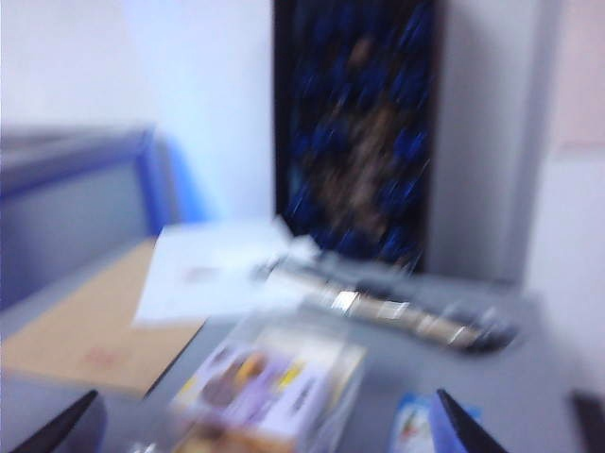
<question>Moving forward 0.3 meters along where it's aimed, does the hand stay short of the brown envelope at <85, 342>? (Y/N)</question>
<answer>N</answer>
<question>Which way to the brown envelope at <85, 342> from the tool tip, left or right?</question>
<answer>left</answer>
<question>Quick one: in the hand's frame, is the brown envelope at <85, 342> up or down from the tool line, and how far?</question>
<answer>0.167 meters down</answer>
